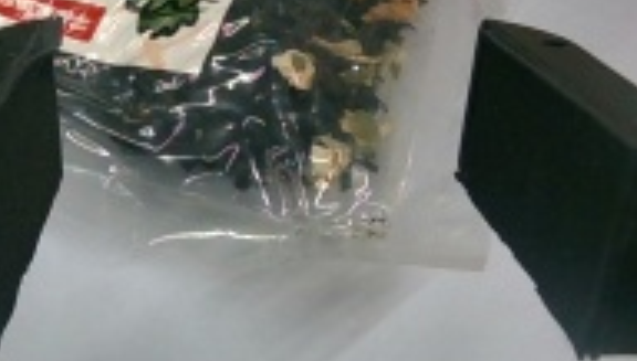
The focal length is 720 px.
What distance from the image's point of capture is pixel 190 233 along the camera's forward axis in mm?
180

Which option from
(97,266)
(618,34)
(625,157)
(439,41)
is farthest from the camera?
(618,34)

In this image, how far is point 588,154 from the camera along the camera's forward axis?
0.09 meters

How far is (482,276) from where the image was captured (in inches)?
7.77

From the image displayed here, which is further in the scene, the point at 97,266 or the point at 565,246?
the point at 97,266

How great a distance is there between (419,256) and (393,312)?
0.62 inches

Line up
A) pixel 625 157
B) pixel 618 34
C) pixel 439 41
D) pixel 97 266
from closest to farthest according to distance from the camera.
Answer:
pixel 625 157
pixel 97 266
pixel 439 41
pixel 618 34

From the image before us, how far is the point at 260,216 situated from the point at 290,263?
1.8cm

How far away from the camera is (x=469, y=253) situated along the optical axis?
0.635 feet

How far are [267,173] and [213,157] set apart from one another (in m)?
0.01

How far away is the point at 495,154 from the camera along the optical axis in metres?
0.10

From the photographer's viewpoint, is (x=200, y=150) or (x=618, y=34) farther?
(x=618, y=34)

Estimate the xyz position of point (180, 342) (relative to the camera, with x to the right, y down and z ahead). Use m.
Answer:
(-0.032, 0.037, 0.168)

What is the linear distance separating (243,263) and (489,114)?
0.313 feet

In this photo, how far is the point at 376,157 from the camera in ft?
0.64

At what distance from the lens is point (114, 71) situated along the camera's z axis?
0.613 feet

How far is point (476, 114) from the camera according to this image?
0.11 meters

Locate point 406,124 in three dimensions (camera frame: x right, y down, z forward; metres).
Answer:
(0.024, -0.016, 0.209)

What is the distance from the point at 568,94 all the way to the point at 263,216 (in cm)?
9.9

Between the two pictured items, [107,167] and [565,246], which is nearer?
[565,246]

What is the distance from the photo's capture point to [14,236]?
3.33 inches

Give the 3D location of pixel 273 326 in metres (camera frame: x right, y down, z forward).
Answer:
(-0.011, 0.035, 0.176)

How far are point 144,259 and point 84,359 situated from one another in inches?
1.13
